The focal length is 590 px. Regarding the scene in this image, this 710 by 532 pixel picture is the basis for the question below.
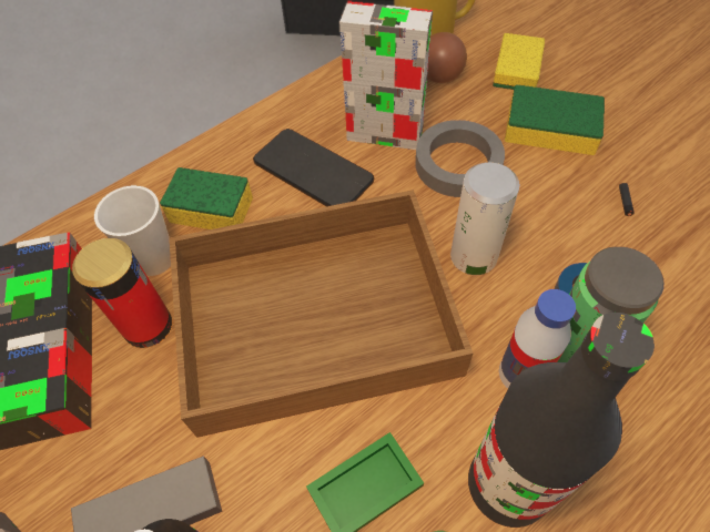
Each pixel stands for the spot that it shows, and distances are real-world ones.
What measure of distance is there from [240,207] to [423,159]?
23.1 cm

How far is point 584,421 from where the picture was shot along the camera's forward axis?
0.342 metres

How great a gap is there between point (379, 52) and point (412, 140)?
0.440 feet

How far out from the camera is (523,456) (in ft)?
1.244

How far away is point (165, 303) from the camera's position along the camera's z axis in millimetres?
662

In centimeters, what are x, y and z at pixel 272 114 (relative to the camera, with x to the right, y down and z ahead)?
(-11.4, -20.9, 82.0)

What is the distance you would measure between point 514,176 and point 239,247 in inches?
12.16

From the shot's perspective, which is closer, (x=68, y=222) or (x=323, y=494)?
(x=323, y=494)

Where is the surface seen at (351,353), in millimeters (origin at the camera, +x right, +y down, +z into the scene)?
(-4, 91, 618)

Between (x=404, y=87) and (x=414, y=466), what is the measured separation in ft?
1.373

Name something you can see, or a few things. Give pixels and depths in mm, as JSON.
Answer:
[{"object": "sponge", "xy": [206, 198], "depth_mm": 691}, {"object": "tray", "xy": [365, 486], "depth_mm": 546}, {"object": "bottle", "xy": [558, 425], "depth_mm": 351}]

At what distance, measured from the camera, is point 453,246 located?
657mm

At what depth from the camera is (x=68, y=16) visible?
2.486 m

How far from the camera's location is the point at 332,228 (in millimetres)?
683

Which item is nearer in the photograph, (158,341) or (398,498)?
(398,498)

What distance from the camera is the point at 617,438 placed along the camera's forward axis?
370mm

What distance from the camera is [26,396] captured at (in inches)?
21.30

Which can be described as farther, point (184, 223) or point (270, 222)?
point (184, 223)
